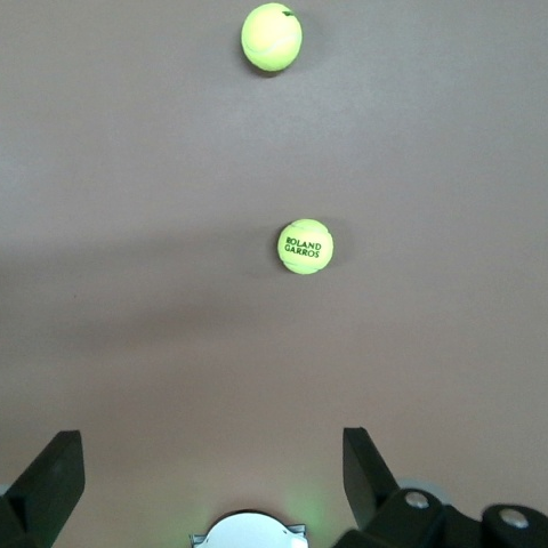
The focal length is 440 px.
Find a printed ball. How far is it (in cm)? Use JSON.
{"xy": [304, 247], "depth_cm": 52.8}
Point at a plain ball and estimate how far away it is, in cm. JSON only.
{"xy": [272, 37], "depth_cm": 47.7}
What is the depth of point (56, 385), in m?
0.645
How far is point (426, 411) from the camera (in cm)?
64.8
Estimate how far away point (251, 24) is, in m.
0.482
